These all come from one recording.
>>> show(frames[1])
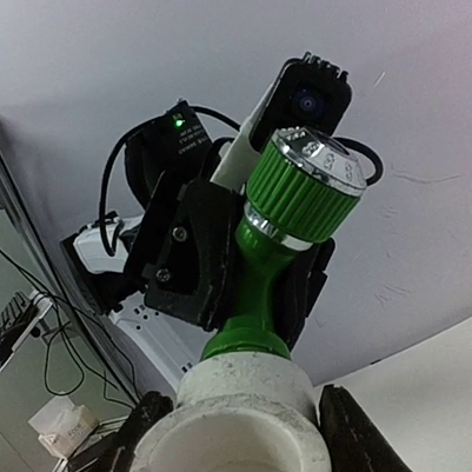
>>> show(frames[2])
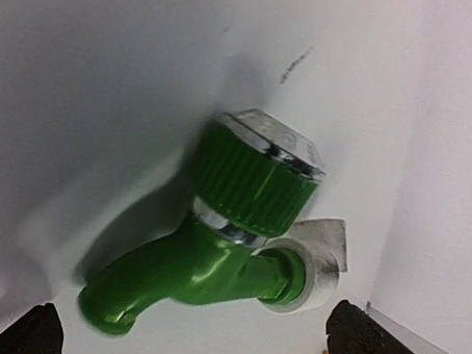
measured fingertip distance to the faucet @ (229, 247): 3 centimeters
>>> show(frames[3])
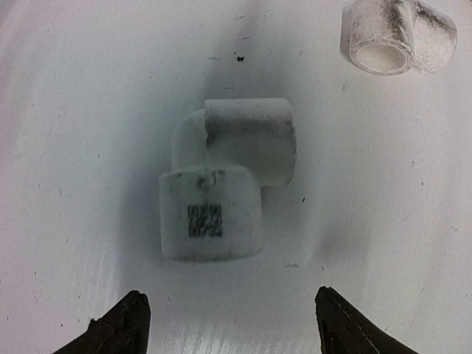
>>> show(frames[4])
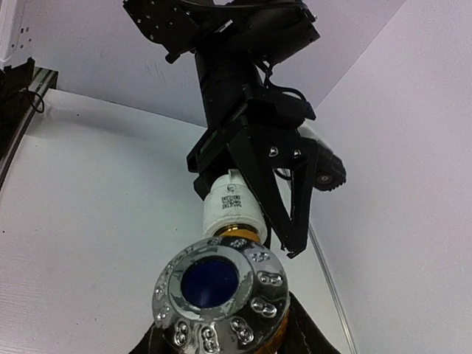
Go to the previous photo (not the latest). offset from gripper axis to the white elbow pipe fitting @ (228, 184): Left 0 centimeters / up 5 centimeters
